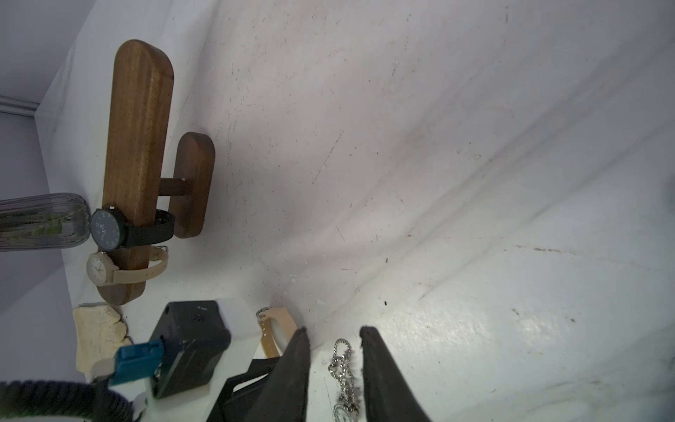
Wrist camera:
Q1. To move the black watch at x=113, y=233 away from the middle of the image, do I slide it right or left? Return JSON.
A1. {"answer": "left"}

Q2. Judged from the camera's view, is the sentence 'the beige rubber-strapped watch at x=104, y=273 is not on the gripper's right' true or false? Return JSON.
A2. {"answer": "true"}

